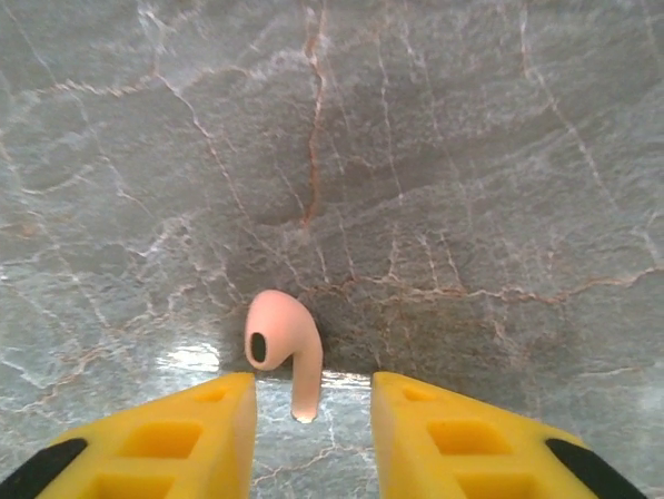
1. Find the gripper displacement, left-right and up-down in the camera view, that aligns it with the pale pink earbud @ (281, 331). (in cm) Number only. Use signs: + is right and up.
[-0.7, +1.5]
